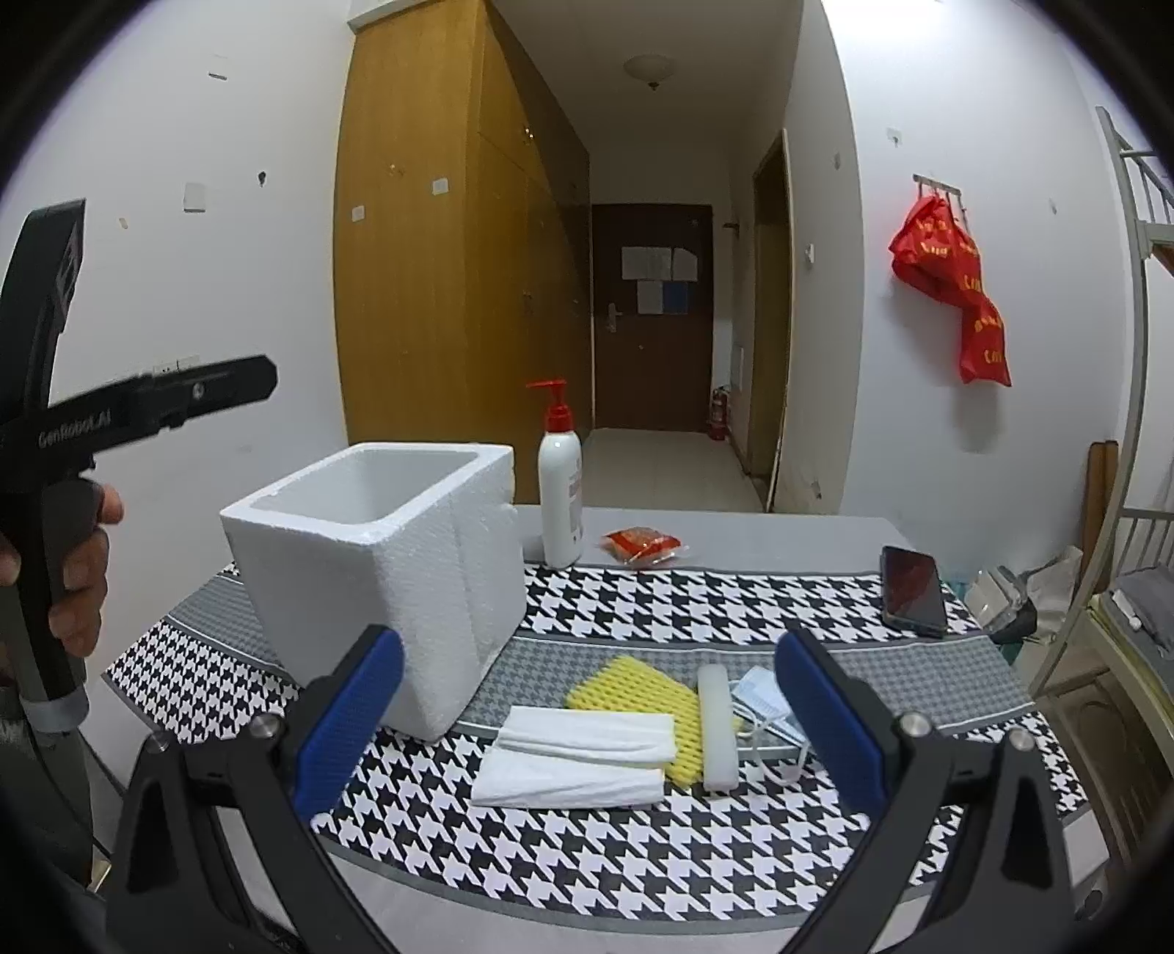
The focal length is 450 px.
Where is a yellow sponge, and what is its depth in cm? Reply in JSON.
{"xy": [646, 698], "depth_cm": 29.9}
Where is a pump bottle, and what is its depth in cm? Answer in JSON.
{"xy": [560, 500], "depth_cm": 45.8}
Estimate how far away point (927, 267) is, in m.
0.875
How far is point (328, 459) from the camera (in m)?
0.354
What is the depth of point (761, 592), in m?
0.432
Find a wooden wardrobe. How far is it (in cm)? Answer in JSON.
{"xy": [441, 257], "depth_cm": 131.7}
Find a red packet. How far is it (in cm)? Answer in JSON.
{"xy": [643, 547], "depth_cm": 47.9}
